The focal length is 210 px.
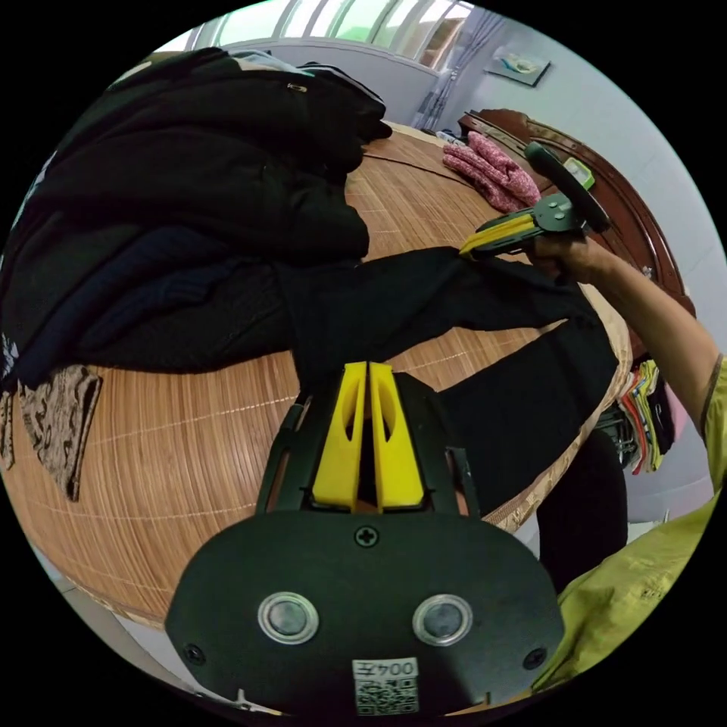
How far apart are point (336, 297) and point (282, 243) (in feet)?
0.23

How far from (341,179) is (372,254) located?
0.608 feet

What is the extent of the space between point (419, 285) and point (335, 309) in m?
0.10

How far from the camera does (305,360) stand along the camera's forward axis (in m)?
0.16

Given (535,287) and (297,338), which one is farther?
(535,287)

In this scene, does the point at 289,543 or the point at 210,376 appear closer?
the point at 289,543

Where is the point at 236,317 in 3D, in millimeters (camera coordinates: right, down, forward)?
(-99, -40, 144)

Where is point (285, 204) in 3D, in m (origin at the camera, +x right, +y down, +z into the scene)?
(-0.072, -0.149, 0.150)

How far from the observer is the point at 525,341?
27.4 cm

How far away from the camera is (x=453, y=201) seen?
393 millimetres

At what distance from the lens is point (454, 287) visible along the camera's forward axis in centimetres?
25.3

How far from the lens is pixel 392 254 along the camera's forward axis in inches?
9.95

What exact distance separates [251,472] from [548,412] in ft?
1.15

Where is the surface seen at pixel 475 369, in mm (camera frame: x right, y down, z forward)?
(124, 0, 222)

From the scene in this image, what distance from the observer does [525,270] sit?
34.7 centimetres

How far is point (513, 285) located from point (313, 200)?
0.34 metres

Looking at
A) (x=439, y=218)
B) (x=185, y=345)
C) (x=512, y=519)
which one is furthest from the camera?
(x=439, y=218)

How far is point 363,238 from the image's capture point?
208 millimetres

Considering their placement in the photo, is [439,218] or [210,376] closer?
[210,376]

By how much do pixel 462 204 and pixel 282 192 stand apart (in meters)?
0.48

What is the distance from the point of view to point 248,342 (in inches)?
5.79

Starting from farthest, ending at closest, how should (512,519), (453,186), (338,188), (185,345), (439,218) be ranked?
1. (453,186)
2. (439,218)
3. (338,188)
4. (512,519)
5. (185,345)

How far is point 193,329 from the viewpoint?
0.13m
